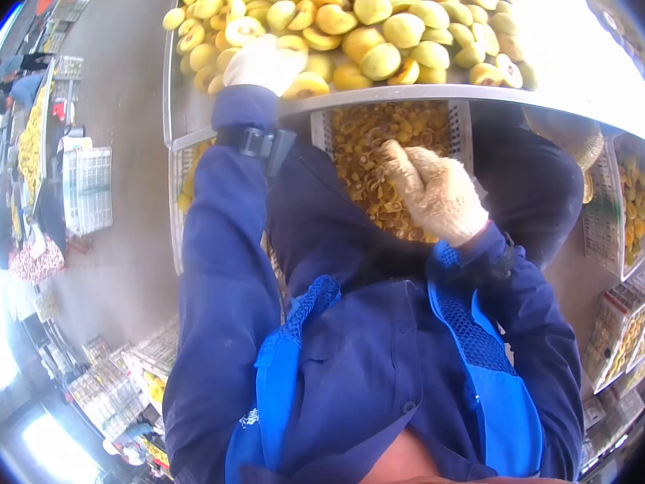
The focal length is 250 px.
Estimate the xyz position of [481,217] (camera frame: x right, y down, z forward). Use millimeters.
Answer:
(189, -28, 250)

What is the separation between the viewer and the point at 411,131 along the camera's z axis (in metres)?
0.558

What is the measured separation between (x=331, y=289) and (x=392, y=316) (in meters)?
0.130

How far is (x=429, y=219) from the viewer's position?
261 mm

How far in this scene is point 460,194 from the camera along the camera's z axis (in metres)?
0.241

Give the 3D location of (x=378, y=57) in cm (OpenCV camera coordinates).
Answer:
(8.2, -26.6, 28.1)

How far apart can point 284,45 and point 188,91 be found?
0.842 ft

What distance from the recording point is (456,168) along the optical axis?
251 millimetres

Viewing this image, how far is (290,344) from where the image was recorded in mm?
245

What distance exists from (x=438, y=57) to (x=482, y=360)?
0.403 metres

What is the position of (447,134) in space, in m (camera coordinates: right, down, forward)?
(0.333, -0.284, 0.556)

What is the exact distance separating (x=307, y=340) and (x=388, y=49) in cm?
40.5

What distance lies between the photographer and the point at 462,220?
0.245 metres

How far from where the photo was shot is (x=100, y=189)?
3.392ft

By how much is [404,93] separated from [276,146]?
20.2 centimetres

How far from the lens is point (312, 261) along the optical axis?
0.412 meters

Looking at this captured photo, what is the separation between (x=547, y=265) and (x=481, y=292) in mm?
158

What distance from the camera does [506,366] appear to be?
184 millimetres
